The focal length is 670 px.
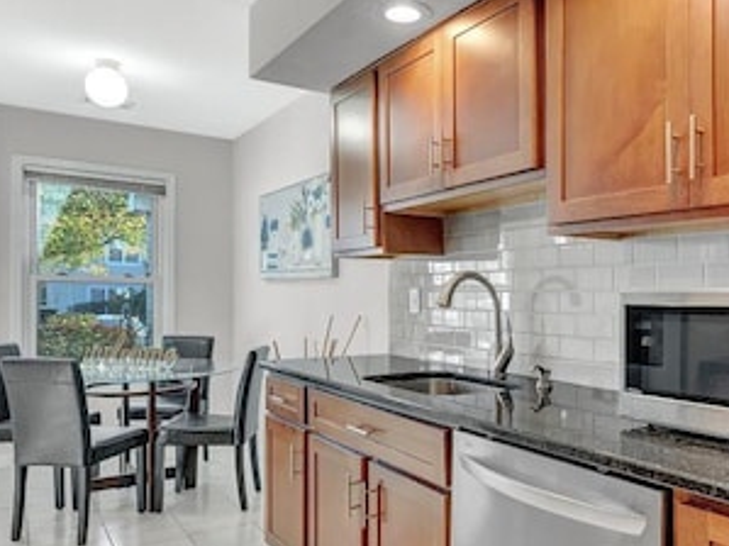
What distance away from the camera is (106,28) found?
3612 millimetres

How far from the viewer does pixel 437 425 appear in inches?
71.4

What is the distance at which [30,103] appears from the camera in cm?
506

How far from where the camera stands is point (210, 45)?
148 inches

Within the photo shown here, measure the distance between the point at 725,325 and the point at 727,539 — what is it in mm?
456

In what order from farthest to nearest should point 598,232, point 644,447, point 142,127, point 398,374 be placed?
point 142,127 > point 398,374 > point 598,232 > point 644,447

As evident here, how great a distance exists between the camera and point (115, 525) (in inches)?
146

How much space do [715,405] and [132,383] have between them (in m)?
3.42

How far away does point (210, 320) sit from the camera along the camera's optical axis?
5.77 metres

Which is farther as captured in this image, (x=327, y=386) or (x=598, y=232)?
(x=327, y=386)

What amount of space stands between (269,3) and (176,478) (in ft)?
9.52

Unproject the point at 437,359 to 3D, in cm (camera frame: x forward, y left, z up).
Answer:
(296, -34, -39)

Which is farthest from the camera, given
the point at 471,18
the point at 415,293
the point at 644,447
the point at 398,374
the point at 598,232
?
the point at 415,293

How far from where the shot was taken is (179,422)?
4095 mm

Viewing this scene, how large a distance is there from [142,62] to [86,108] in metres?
1.27

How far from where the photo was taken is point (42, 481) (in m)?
4.63

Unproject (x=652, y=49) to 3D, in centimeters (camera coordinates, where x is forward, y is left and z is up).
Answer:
(157, -71, 54)

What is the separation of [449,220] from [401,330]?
0.66 m

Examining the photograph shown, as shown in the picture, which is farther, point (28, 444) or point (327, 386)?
point (28, 444)

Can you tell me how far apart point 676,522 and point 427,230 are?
1.91 m

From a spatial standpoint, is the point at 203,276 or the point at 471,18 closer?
the point at 471,18

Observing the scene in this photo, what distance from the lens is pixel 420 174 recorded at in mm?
2498

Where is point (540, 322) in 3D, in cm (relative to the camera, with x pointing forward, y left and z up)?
(236, -65, -18)
